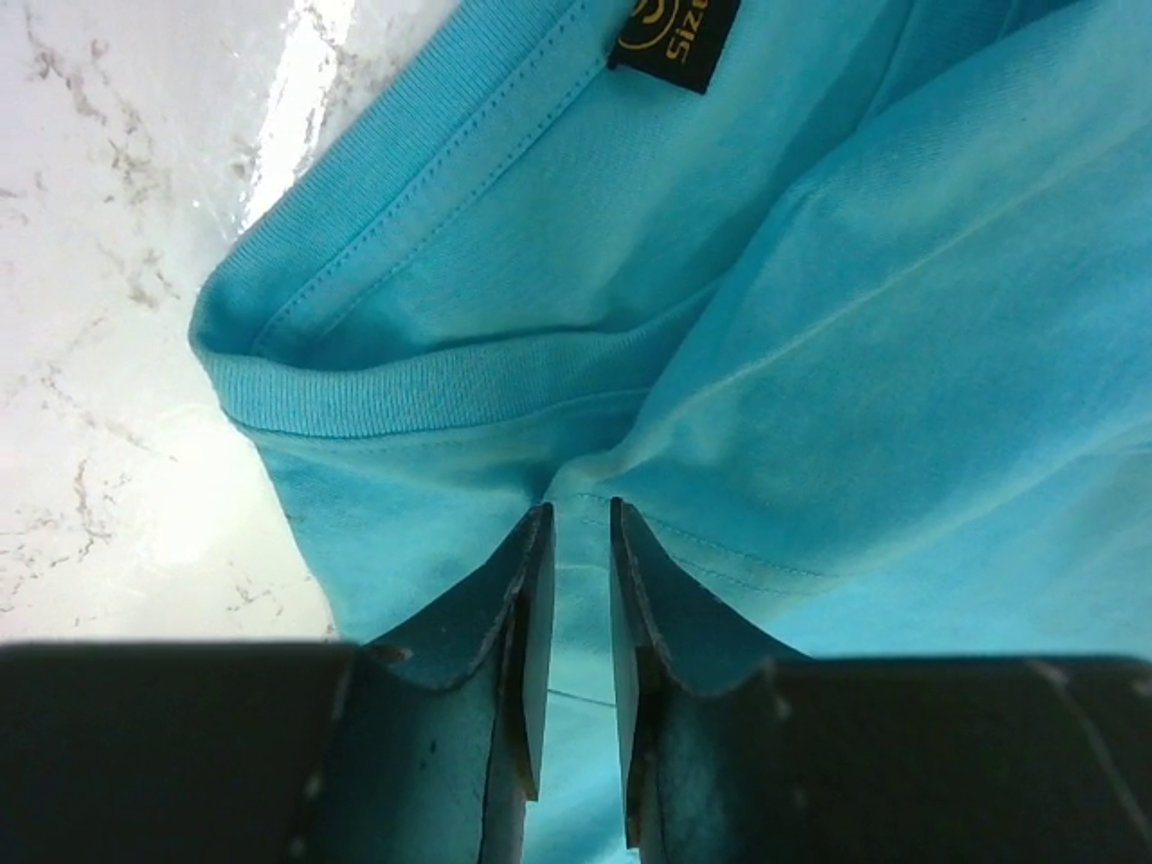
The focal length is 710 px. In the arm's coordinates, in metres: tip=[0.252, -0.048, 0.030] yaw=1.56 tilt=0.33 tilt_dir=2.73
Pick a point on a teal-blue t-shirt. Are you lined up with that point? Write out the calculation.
Teal-blue t-shirt: at (818, 306)
Where the gripper would land: (571, 485)
Gap right in the picture: about 0.047 m
Gap up in the picture: about 0.045 m
Picture right, in the arm's axes = (cos(yaw), sin(yaw)) = (cos(1.56), sin(1.56)) = (0.011, 1.000)
Picture up, in the arm's axes = (-sin(yaw), cos(yaw)) = (-1.000, 0.011)
Move = gap right * picture right + gap up * picture up = 0.047 * (0.011, 1.000) + 0.045 * (-1.000, 0.011) = (-0.044, 0.047) m
Target = tip + move = (0.252, -0.048) + (-0.044, 0.047) = (0.208, -0.001) m
Distance to move = sqrt((-0.044)^2 + 0.047^2) = 0.064 m
Lined up (within 0.02 m)? 0.064 >= 0.02, so no
